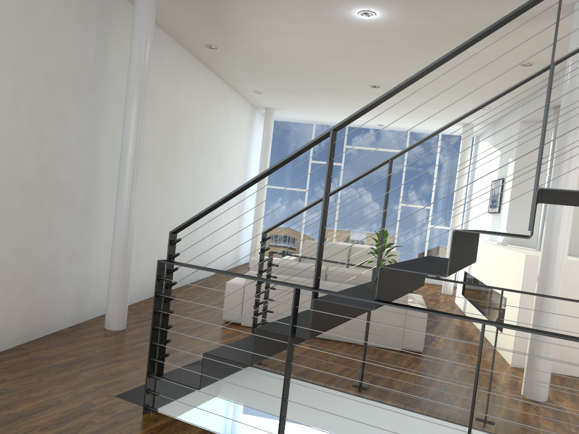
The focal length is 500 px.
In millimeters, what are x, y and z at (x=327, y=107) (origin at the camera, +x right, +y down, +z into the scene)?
(519, -1692, 6922)

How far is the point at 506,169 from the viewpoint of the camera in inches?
231

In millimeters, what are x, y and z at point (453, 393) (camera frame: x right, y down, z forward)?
(990, 982, 3020)

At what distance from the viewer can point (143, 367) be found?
2880 mm

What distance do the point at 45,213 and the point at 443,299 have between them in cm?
508

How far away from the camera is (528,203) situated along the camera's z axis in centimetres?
549

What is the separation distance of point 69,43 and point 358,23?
6.56 ft

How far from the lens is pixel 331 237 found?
27.6 feet

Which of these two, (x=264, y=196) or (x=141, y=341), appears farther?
(x=264, y=196)

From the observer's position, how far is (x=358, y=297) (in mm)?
1843

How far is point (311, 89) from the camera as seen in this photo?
5955mm

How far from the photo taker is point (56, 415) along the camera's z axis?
7.15 ft

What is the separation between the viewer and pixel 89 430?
207 cm

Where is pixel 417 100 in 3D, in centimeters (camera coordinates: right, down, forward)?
(152, -153, 593)

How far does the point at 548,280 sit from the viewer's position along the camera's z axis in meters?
3.02

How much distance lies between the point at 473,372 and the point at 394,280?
182 centimetres

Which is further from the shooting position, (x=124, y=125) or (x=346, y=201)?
(x=346, y=201)

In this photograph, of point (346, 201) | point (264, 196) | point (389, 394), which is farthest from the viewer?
point (346, 201)

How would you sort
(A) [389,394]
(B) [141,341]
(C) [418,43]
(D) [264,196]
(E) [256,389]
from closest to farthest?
(A) [389,394], (E) [256,389], (B) [141,341], (C) [418,43], (D) [264,196]

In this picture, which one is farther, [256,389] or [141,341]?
[141,341]

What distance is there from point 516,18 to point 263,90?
11.4ft

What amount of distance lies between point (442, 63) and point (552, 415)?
7.07ft

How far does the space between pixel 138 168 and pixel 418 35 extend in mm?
2315
